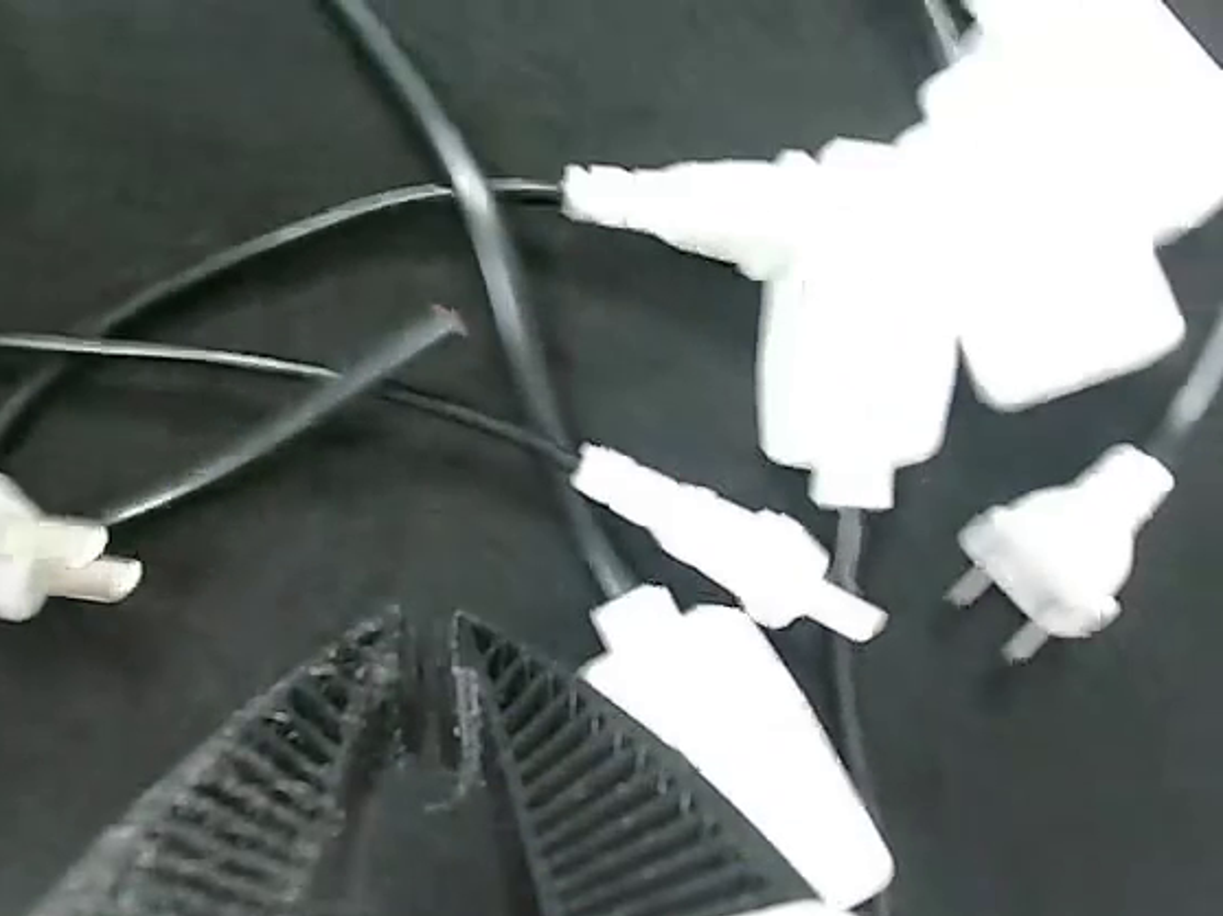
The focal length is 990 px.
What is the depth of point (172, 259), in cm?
16.9
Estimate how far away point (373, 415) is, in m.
0.171
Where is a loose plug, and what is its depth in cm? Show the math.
Location: (1059, 540)
Opposite edges: (1038, 491), (1103, 625)
Span in the image = sqrt((1103 - 1038)^2 + (625 - 491)^2) = 149 px
Real span ≈ 2.5 cm
Distance = focal length * real span / span in the image = 990 * 2.5 / 149 = 16.6 cm
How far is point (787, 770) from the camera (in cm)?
15.2
